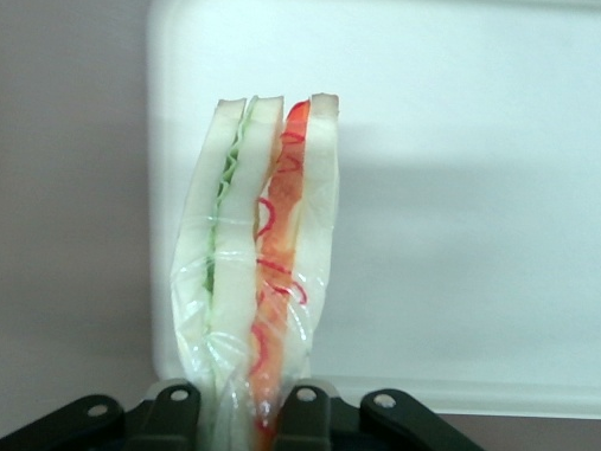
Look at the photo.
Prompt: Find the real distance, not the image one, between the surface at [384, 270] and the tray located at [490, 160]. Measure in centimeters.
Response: They're about 9.3 cm apart.

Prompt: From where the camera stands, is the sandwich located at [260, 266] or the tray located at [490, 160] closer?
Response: It's the sandwich.

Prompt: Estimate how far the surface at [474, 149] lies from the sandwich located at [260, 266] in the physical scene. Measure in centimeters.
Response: Estimated: 20.1 cm.

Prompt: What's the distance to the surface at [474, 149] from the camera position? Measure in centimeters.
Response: Approximately 27.8 cm.

